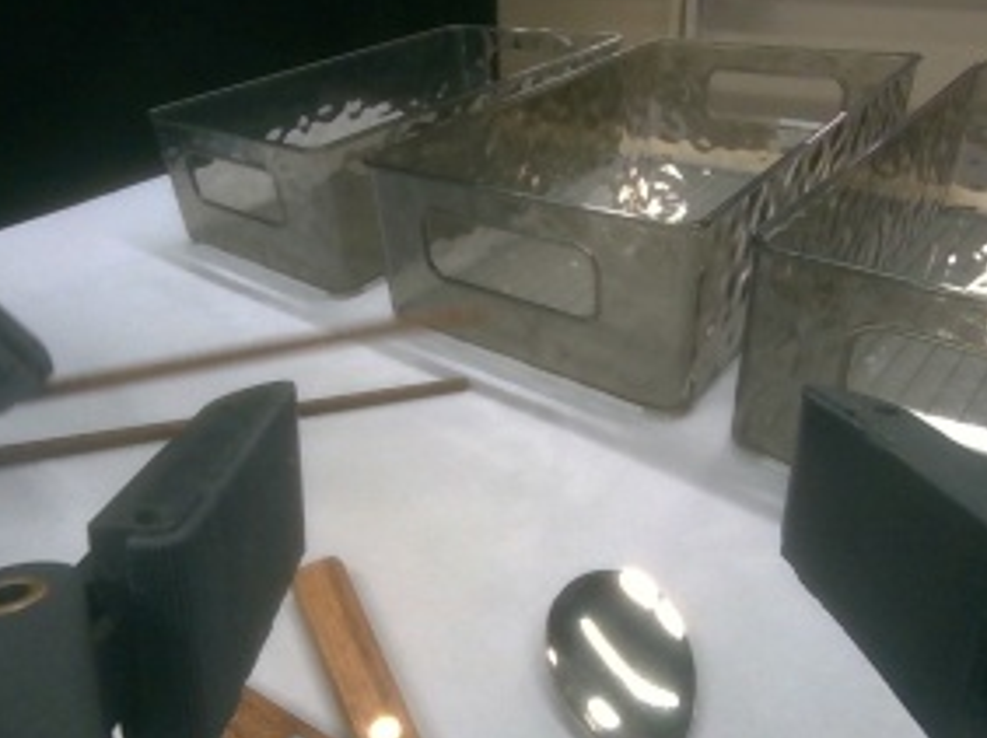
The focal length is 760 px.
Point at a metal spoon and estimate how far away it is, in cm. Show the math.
Location: (617, 659)
Endpoints: (554, 682), (694, 682)
Size in the image = 694 - 554 = 140 px
Physical size ~ 3.4 cm
Depth = focal length * physical size / size in the image = 760 * 3.4 / 140 = 18.5 cm
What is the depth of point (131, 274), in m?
0.428
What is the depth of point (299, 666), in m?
0.207
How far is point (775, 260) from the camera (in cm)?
22.2
